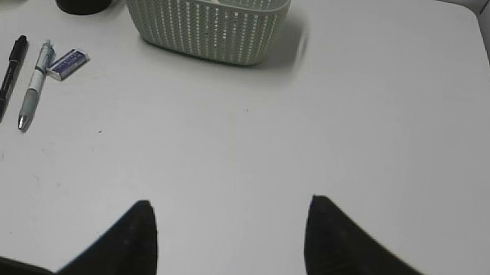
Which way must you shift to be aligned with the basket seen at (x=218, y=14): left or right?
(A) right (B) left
B
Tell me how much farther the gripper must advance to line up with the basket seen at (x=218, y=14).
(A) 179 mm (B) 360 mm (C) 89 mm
B
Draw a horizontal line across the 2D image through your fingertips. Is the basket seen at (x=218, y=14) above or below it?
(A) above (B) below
A
